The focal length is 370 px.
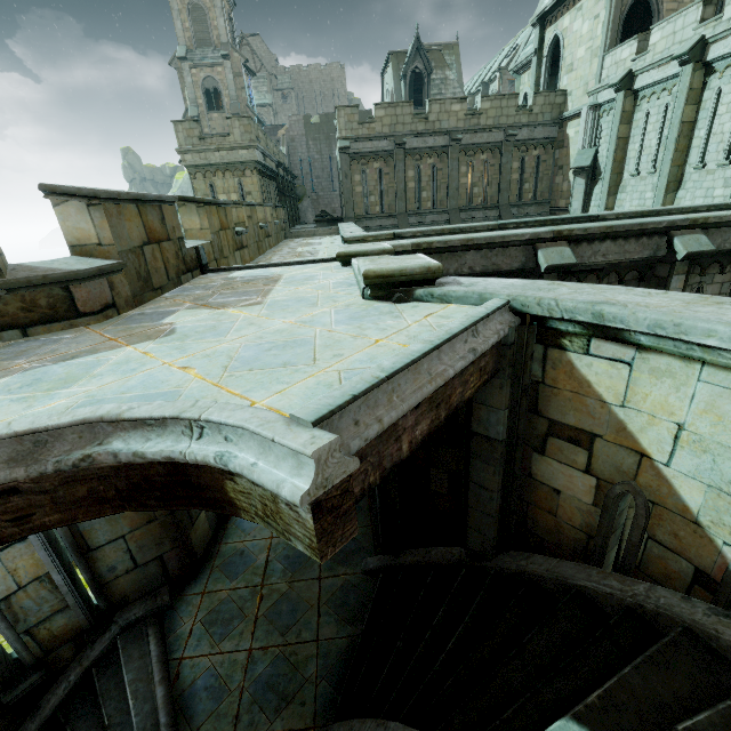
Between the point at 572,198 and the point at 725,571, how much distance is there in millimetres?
22142

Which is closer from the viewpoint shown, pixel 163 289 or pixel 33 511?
pixel 33 511

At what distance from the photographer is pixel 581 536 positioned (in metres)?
3.99

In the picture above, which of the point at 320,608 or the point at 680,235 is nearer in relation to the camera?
the point at 320,608

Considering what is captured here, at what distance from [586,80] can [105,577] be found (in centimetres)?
2720

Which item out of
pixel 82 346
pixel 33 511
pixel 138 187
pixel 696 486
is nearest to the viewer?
pixel 33 511

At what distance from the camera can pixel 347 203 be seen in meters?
21.9

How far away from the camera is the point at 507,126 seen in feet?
68.6

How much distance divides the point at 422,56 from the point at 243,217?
33.6 m

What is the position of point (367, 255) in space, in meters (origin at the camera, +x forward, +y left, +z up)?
(6.90, -0.03, 2.08)

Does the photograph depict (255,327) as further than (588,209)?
No

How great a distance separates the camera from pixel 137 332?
12.7 ft

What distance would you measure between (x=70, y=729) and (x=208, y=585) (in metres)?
2.09

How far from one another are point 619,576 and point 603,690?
4.36ft

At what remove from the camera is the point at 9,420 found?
7.39 feet

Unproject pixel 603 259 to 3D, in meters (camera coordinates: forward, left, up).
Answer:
(8.65, -5.63, 2.50)

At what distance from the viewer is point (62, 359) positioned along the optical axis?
10.7 ft

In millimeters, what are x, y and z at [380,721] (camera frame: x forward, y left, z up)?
(3363, -142, -3274)

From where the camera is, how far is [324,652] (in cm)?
496

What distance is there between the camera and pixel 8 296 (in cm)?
385

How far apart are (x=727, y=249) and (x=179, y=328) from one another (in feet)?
39.4

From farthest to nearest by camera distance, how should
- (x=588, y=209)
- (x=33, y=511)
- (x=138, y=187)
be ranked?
(x=138, y=187)
(x=588, y=209)
(x=33, y=511)

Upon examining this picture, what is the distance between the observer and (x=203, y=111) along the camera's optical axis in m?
37.6
